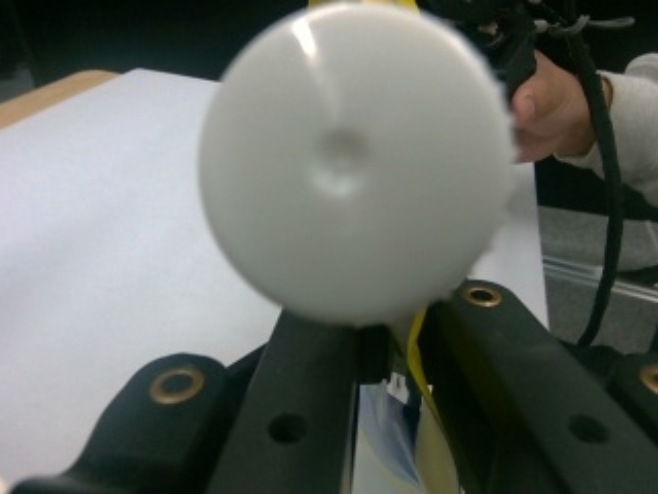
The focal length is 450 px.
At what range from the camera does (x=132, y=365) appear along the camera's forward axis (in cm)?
24.1

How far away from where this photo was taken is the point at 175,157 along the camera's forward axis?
0.420m

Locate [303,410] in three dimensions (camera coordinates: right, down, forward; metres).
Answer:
(-0.003, 0.021, 0.056)

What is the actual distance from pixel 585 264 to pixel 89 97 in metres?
1.391

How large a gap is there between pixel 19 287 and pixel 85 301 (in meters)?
0.045

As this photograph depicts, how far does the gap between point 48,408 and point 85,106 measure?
0.386 meters

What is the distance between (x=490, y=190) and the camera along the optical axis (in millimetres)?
50

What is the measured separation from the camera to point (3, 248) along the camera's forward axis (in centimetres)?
30.7

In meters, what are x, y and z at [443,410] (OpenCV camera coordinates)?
(0.021, 0.030, 0.080)

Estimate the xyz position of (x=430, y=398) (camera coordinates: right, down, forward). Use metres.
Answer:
(0.019, 0.028, 0.083)

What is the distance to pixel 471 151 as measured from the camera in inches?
1.95

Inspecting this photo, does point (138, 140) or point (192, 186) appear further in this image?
point (138, 140)

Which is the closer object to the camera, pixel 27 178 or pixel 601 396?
pixel 601 396

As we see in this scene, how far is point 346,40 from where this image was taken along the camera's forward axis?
50mm

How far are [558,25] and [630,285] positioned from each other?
134.2cm

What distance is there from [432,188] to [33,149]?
18.45 inches

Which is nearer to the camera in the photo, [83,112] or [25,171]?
[25,171]

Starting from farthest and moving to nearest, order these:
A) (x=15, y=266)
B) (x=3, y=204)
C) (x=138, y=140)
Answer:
(x=138, y=140) > (x=3, y=204) > (x=15, y=266)

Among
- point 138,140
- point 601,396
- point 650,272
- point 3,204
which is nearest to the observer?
point 601,396

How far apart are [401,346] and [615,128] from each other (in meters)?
0.306

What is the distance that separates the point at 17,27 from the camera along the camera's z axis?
1235 millimetres

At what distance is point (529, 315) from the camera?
2.85 inches

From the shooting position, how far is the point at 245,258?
0.179ft
